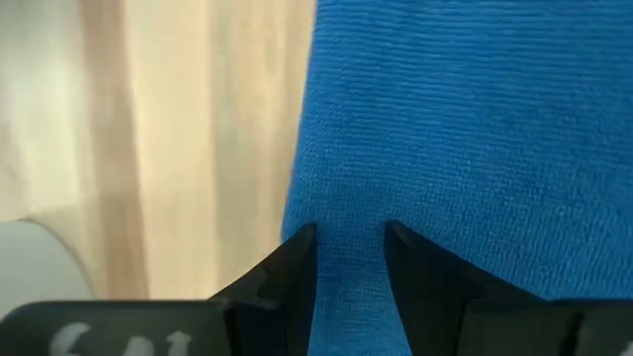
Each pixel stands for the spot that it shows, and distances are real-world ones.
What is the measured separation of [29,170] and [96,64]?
0.088m

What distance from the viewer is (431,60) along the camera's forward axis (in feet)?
0.319

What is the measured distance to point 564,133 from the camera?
0.294 ft

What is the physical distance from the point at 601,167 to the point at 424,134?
0.159ft

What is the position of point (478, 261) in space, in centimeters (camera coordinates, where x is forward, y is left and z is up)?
(10.6, -5.3, -2.7)

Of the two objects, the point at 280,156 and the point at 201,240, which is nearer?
the point at 280,156

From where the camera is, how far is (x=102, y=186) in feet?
0.541

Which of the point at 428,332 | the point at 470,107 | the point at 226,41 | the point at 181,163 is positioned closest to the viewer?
the point at 428,332

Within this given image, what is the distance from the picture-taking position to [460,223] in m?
0.105

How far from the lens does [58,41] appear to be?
153 millimetres

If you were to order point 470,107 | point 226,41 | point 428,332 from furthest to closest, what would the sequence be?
point 226,41 > point 470,107 > point 428,332

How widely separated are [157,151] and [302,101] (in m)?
0.076

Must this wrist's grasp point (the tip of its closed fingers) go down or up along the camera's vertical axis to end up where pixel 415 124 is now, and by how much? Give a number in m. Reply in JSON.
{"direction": "up", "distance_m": 0.037}

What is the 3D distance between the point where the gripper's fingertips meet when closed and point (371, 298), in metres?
0.028

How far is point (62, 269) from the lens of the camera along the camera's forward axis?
0.600 ft

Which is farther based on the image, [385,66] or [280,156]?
[280,156]

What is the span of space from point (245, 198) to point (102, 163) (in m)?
0.085

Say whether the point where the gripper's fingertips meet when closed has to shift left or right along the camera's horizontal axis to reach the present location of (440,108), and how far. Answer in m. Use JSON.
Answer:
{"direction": "right", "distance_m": 0.028}

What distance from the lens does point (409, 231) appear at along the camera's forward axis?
0.314 feet

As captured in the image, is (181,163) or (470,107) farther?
(181,163)

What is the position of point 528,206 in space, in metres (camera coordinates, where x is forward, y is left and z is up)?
(0.098, -0.064, -0.008)

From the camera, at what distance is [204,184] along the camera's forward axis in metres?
0.141

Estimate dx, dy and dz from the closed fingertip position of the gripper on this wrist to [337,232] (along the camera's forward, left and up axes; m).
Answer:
(0.009, 0.003, 0.000)

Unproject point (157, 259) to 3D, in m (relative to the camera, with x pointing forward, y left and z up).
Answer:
(0.162, 0.082, -0.040)

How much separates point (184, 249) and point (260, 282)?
0.343ft

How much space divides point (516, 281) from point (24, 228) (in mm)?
255

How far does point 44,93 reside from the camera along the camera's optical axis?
0.165m
